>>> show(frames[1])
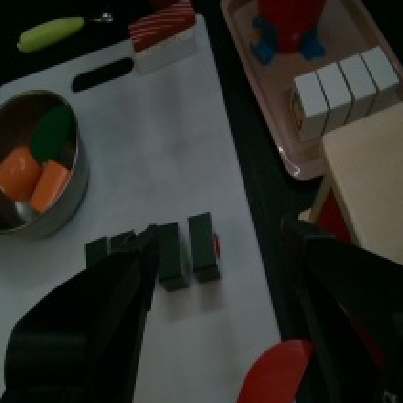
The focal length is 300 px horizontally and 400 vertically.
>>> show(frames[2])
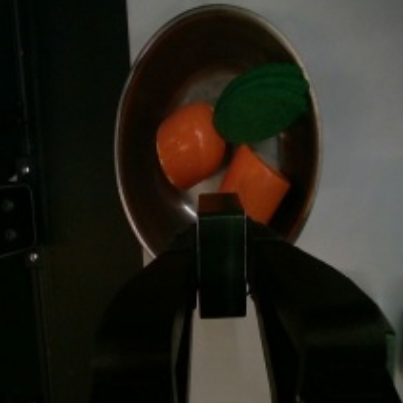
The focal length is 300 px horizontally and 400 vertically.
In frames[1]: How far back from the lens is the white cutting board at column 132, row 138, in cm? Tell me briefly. Roughly 34.9 centimeters from the viewpoint.
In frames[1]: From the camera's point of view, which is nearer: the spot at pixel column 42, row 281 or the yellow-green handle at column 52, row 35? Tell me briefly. The spot at pixel column 42, row 281.
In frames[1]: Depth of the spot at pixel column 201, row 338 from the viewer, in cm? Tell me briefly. 26.2 centimeters.
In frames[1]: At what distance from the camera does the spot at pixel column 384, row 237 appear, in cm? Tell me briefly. Depth: 15.2 centimeters.
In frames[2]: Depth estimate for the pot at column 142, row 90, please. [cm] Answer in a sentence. Its depth is about 19.8 centimeters.
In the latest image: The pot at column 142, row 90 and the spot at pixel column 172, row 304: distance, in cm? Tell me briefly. Roughly 14.3 centimeters in a straight line.
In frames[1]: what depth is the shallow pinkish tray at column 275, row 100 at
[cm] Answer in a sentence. The shallow pinkish tray at column 275, row 100 sits about 33.5 centimeters away.
